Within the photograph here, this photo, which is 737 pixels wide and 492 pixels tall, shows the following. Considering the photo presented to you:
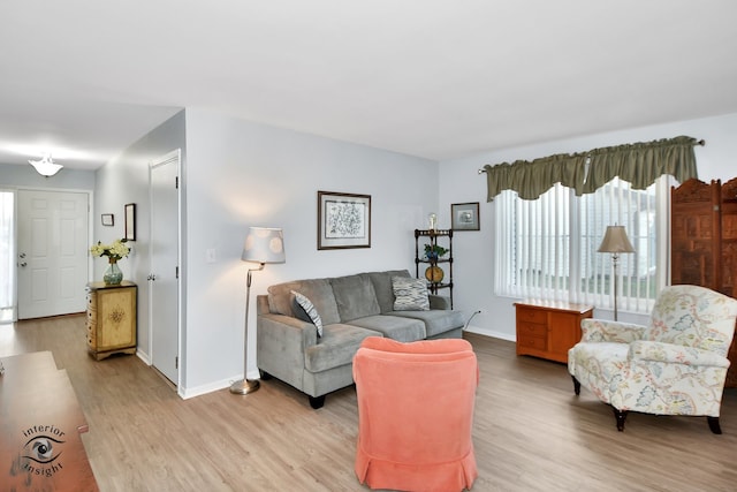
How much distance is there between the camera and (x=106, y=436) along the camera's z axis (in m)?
2.72

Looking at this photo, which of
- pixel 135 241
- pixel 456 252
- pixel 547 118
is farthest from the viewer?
pixel 456 252

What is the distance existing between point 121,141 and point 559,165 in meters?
5.07

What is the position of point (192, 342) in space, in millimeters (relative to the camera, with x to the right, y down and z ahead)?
(-1515, 834, 3418)

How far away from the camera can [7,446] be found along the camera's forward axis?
1.35 metres

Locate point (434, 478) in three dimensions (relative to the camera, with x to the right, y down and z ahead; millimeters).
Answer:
(340, 1195, 2035)

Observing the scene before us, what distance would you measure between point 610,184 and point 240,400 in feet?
14.0

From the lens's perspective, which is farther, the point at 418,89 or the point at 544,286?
the point at 544,286

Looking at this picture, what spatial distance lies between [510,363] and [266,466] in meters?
2.84

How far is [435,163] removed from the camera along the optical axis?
5859 millimetres

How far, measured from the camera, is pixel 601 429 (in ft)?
9.20

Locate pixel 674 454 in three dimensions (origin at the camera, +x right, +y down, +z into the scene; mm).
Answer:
(1905, 1299, 2469)

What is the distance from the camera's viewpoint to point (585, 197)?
14.6 ft

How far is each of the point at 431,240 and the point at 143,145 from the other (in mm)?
3751

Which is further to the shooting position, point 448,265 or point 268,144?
point 448,265

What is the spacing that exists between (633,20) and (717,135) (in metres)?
2.54

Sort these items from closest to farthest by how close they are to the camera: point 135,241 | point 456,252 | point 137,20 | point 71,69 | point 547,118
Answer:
point 137,20 < point 71,69 < point 547,118 < point 135,241 < point 456,252

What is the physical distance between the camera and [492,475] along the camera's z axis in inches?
89.2

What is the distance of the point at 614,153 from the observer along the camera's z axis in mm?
4180

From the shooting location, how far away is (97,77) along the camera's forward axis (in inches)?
108

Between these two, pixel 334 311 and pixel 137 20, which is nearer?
pixel 137 20

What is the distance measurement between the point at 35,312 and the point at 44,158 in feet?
9.35

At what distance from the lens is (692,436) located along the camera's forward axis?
270 centimetres
